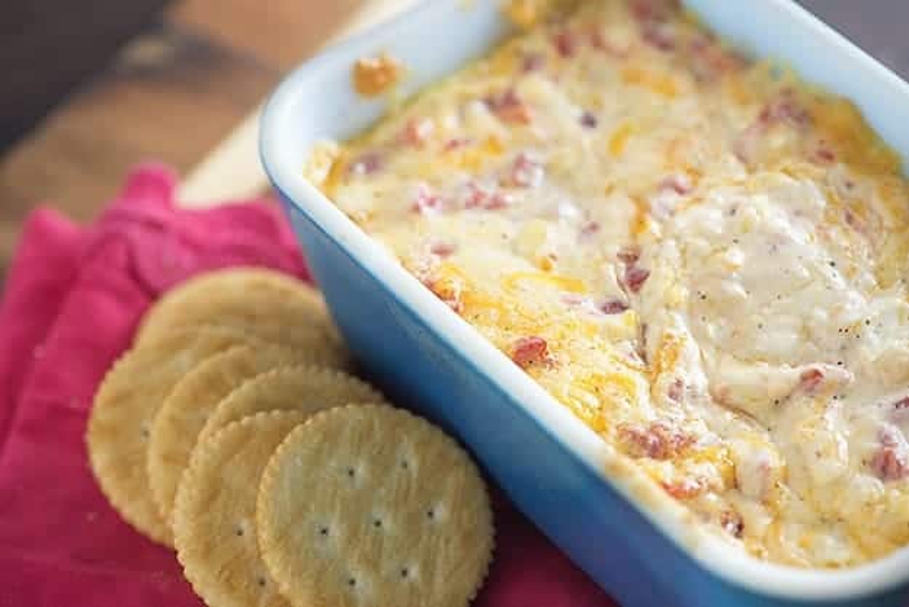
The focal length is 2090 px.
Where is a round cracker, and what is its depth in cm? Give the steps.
Pixel: (137, 417)
Endpoints: (111, 502), (176, 331)
Size in pixels = √((176 - 111)² + (502 - 331)²) = 183 px
Real size ≈ 3.9 cm
Distance = focal length · real size / size in pixels = 2090 · 3.9 / 183 = 44.5 cm
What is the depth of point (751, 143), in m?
0.41
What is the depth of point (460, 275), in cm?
39.7
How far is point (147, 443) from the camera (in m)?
0.44
